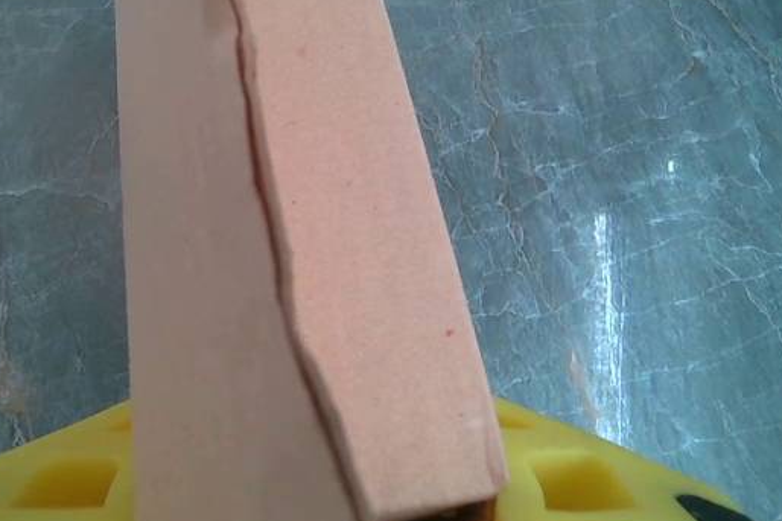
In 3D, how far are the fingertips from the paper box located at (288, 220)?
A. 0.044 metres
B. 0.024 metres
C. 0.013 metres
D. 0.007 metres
A
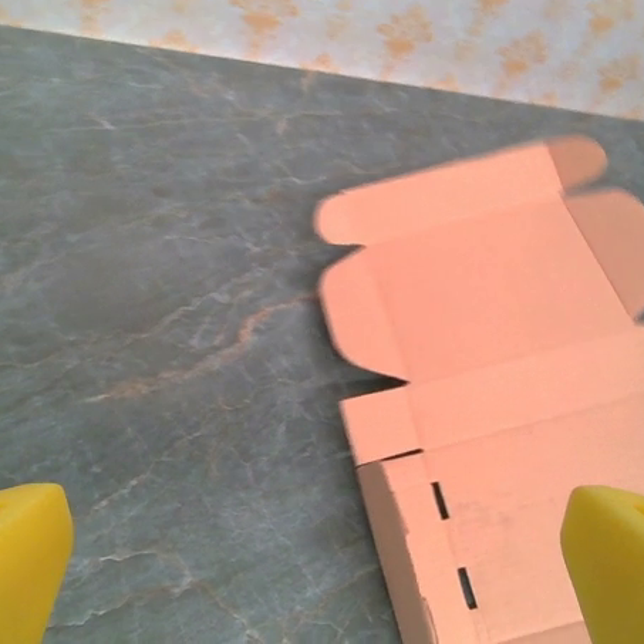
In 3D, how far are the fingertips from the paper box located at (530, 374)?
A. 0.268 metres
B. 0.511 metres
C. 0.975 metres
A
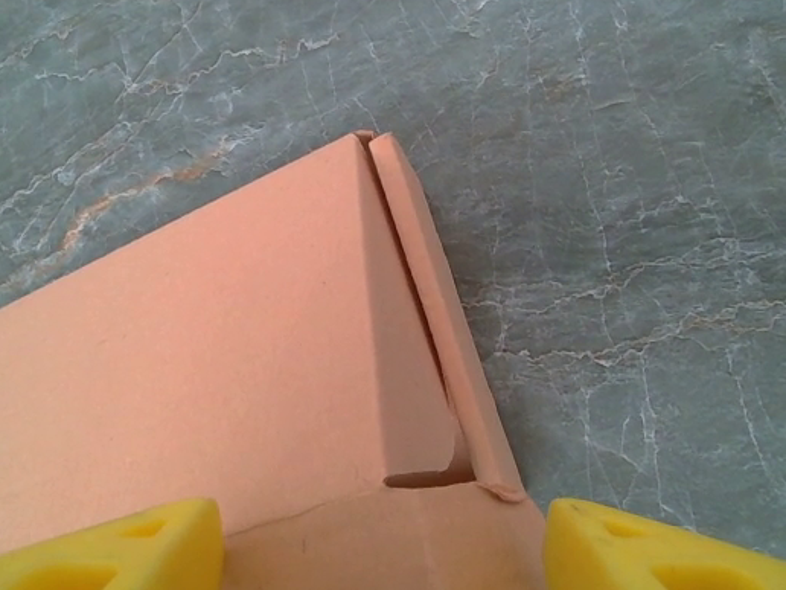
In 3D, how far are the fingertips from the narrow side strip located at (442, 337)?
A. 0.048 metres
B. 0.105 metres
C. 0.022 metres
A
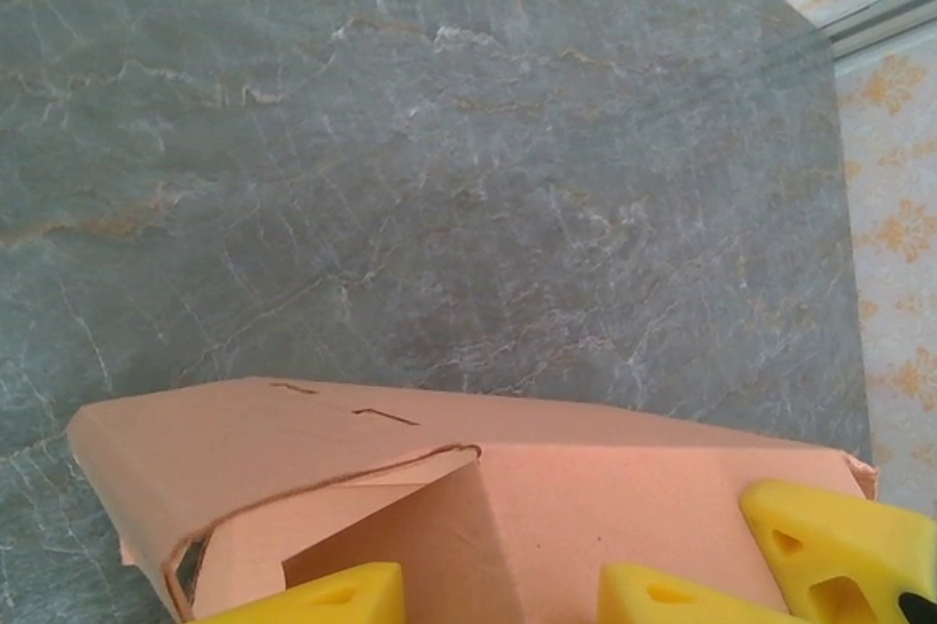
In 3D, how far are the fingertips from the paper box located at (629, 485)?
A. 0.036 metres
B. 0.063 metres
A
